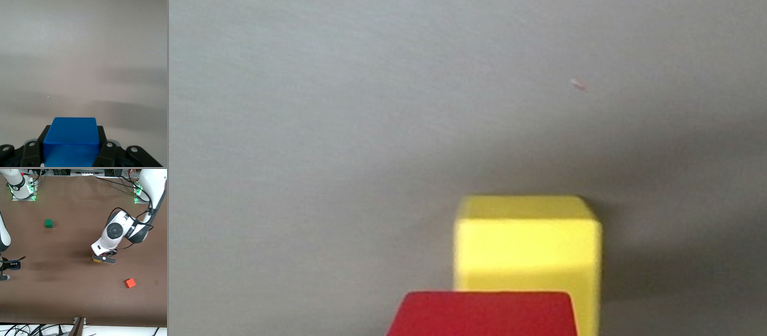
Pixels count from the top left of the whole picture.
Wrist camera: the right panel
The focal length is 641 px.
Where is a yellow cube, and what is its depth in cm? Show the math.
Pixel: (529, 262)
Edges: (454, 268), (602, 274)
Size in pixels = sqrt((602 - 454)^2 + (274 - 268)^2) = 148 px
Physical size: about 5.3 cm
Depth = focal length * physical size / size in pixels = 641 * 5.3 / 148 = 23.0 cm
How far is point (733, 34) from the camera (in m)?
0.26
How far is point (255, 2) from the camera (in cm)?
25.1
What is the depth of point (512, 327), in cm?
16.7
